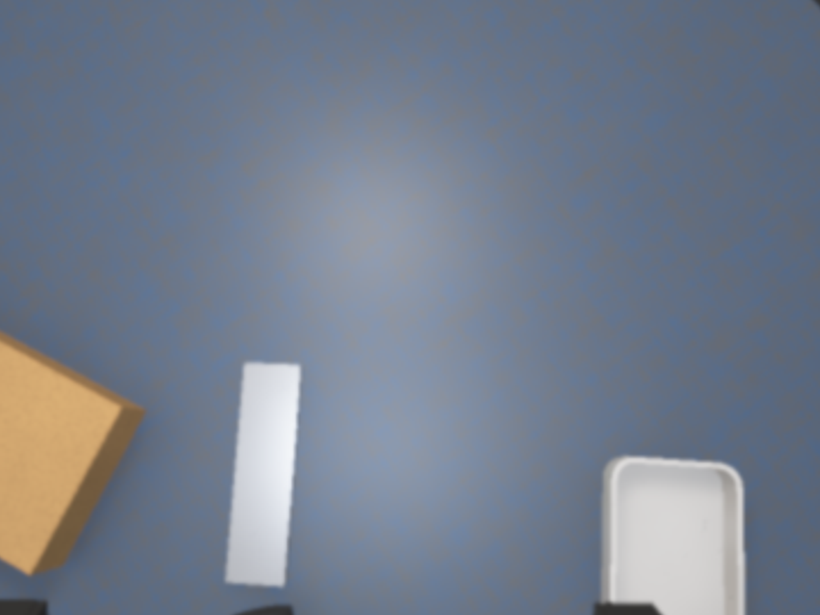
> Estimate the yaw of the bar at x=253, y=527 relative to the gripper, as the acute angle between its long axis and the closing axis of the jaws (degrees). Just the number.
87
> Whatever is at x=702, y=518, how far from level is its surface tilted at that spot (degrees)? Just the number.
0
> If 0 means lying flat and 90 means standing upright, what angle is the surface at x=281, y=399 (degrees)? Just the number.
0
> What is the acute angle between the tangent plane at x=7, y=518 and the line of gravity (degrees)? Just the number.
90
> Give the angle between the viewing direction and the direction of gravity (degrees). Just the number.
10
